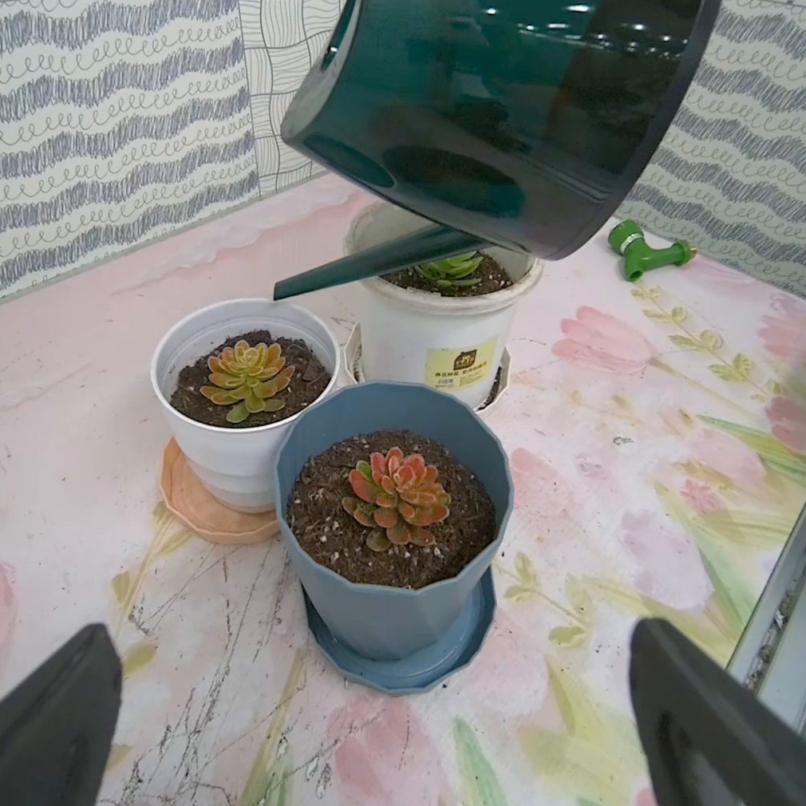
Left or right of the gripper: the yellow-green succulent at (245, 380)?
left

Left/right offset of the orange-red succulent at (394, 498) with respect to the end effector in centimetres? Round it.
right: 1

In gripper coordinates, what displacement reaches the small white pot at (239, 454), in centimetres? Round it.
left: 9 / down: 13 / forward: 22

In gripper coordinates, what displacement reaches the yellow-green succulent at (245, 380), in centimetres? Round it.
left: 9 / down: 10 / forward: 26

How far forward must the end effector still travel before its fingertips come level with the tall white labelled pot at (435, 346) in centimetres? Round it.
32

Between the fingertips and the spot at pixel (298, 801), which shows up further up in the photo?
the fingertips

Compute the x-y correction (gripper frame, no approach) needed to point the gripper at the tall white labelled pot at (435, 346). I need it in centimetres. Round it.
right: 5 / down: 11

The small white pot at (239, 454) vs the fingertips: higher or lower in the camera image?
higher

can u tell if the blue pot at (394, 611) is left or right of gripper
right

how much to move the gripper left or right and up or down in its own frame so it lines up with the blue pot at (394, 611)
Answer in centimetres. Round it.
right: 1 / down: 15

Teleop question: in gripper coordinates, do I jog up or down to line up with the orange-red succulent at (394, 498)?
down

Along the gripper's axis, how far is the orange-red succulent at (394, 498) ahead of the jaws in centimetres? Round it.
18

